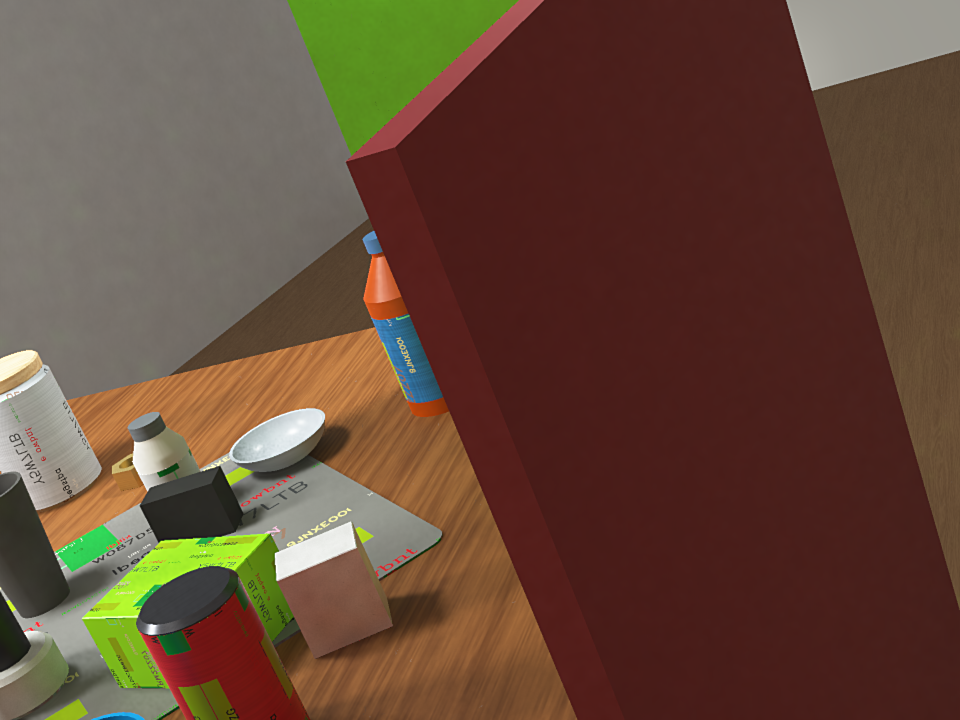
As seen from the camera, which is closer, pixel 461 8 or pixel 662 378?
pixel 662 378

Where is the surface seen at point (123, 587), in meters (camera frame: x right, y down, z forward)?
(-0.258, 0.165, 1.028)

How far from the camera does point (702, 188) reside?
871 millimetres

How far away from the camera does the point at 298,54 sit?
5686 millimetres

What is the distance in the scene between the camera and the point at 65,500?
4.644ft

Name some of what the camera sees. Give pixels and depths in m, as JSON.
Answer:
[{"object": "block", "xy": [192, 507], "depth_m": 1.197}]

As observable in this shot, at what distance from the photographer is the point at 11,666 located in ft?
3.427

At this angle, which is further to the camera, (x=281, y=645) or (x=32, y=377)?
(x=32, y=377)

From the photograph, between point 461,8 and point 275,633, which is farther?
point 275,633

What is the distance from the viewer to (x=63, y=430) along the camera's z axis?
1409 millimetres

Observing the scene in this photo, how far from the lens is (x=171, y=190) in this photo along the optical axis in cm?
505.5

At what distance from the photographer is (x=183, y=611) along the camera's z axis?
2.716 ft

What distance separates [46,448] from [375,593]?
565 millimetres

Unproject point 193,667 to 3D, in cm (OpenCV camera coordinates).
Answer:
(-16.7, 17.9, 82.8)

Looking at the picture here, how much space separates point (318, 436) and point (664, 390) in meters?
0.619

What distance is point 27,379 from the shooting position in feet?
4.544

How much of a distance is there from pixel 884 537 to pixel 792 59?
1.401 ft
